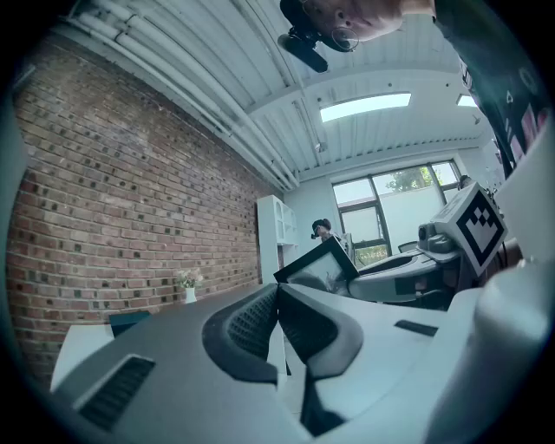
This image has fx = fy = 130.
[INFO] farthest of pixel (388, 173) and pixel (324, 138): pixel (388, 173)
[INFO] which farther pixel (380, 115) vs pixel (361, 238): pixel (361, 238)
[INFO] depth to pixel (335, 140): 2.1 metres
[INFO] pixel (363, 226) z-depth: 2.7 metres
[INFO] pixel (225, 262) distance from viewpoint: 1.3 metres
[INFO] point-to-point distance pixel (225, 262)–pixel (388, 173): 3.7 metres
